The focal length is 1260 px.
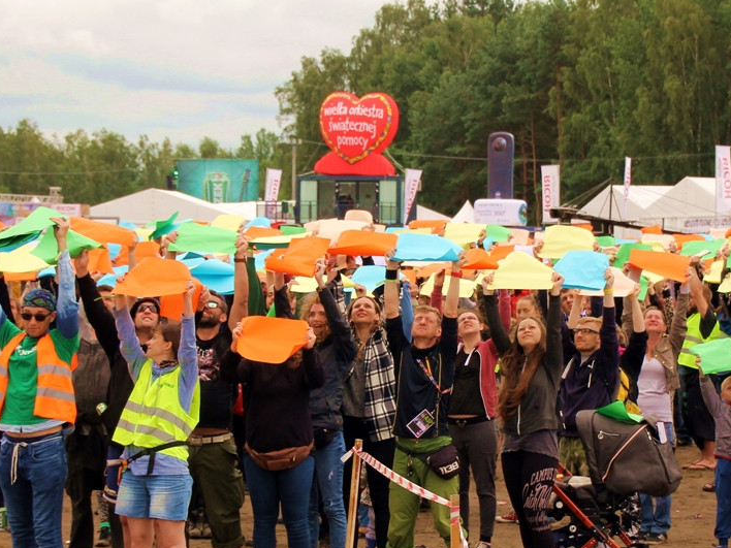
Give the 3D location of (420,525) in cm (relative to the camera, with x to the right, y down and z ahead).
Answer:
(44, 201, 1007)

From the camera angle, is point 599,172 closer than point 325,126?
No

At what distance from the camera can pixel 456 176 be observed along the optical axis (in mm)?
75698

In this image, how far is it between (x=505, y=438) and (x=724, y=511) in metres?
2.15

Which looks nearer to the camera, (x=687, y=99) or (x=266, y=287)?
(x=266, y=287)

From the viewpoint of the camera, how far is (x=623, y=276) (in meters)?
8.76

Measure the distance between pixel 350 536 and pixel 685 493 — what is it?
5.56 meters

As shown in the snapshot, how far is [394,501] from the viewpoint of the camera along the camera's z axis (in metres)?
7.44

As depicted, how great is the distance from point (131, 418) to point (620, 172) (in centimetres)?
5580

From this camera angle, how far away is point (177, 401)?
6446mm

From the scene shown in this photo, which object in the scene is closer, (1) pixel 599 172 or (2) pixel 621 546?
(2) pixel 621 546

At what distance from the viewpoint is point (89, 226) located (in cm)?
982

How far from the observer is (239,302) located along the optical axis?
7.77 meters

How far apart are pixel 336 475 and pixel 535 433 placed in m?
1.20

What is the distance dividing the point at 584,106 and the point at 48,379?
60582mm

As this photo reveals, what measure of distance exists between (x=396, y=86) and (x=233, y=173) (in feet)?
39.7

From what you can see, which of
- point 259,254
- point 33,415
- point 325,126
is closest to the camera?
point 33,415

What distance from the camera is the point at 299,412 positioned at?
7048mm

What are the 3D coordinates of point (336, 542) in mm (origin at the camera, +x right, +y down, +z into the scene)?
(-172, 1569, 7379)

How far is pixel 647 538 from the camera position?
942 cm

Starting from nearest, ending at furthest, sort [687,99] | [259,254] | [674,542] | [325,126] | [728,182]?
[674,542], [259,254], [728,182], [325,126], [687,99]

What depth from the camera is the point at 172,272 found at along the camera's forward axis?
251 inches

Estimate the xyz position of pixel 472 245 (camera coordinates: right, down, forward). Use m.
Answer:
(0.90, -0.24, 10.66)
